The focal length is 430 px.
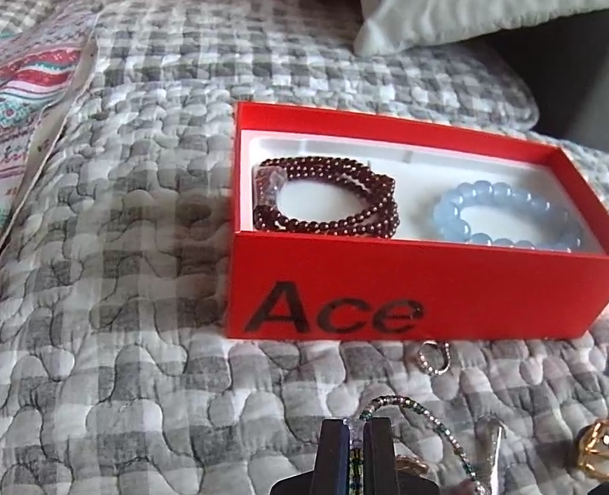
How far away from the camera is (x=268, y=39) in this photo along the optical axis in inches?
18.28

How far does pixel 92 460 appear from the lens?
15.9 centimetres

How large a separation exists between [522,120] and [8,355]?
0.46 m

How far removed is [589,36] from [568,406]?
374mm

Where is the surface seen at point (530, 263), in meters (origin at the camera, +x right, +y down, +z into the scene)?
(0.089, 0.005, 0.192)

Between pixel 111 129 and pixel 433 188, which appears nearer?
pixel 433 188

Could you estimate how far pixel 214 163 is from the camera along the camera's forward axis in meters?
0.29

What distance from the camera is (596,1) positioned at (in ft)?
1.27

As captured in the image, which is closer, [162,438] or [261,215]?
[162,438]

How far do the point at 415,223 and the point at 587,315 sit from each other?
98 millimetres

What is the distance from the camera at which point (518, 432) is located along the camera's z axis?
194 millimetres

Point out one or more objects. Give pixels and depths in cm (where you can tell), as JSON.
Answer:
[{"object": "red box", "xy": [432, 277], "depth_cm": 19.2}, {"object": "dark red bead bracelet", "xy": [327, 196]}, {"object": "gold ring", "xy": [607, 449]}, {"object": "pale blue bead bracelet", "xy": [509, 214]}, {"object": "thin green beaded strand", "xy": [422, 418]}, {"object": "small silver hoop", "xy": [436, 359]}]

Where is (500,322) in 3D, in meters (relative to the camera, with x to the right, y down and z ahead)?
(0.087, 0.033, 0.219)

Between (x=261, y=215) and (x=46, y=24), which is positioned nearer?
(x=261, y=215)

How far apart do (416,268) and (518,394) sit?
79 millimetres

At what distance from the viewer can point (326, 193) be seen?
8.93 inches

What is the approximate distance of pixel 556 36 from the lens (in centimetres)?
45.6

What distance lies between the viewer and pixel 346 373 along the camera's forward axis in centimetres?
20.5
